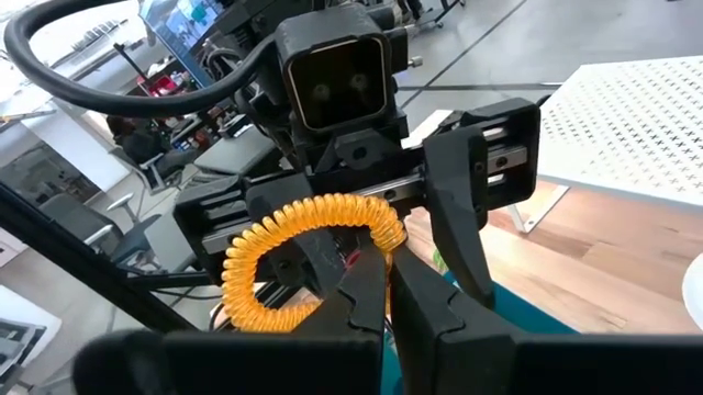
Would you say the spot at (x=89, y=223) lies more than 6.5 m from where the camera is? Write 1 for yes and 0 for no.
0
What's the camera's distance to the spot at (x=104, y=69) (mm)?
Estimated at 4624 mm.
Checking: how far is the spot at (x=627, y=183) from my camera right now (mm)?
It's 326 mm away.
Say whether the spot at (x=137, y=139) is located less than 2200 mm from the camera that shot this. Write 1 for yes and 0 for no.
0
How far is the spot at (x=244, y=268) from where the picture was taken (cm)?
Maybe 10.6 cm.
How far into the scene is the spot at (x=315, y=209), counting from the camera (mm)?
The spot at (x=315, y=209) sits about 106 mm away.
